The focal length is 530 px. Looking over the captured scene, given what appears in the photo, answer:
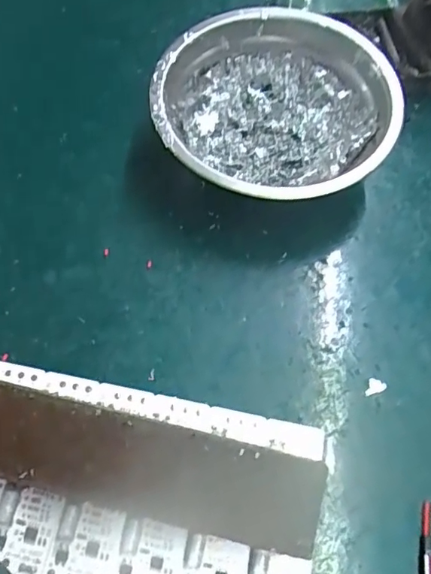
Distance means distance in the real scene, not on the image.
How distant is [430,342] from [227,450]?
4.61 inches

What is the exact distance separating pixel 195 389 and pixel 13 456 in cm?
8.1

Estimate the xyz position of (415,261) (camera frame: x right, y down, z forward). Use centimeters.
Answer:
(10.5, -1.4, 28.2)

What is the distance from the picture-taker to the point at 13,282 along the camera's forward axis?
0.865 ft

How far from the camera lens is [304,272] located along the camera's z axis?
27.4cm

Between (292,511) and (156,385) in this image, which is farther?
(156,385)

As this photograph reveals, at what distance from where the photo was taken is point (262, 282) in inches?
10.72

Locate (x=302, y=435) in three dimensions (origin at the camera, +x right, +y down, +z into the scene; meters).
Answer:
(0.038, 0.065, 0.236)

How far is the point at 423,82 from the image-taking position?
334mm

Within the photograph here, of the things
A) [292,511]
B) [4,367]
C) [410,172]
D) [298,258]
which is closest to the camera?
[292,511]

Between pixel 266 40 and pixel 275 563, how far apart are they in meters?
0.27

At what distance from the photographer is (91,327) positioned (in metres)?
0.25

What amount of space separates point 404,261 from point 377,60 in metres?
0.11

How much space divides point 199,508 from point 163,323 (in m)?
0.09

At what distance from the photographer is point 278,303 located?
26.5 cm

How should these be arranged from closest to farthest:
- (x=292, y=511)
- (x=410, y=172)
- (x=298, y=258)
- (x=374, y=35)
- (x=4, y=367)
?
(x=292, y=511), (x=4, y=367), (x=298, y=258), (x=410, y=172), (x=374, y=35)

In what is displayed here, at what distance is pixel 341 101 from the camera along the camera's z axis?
306 millimetres

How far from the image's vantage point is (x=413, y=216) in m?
0.29

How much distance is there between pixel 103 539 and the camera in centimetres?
21.3

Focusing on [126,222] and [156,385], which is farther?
[126,222]

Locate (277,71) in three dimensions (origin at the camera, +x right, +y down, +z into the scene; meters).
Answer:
(0.038, -0.130, 0.320)

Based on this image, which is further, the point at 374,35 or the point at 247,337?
the point at 374,35

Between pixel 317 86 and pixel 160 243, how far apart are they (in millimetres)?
136
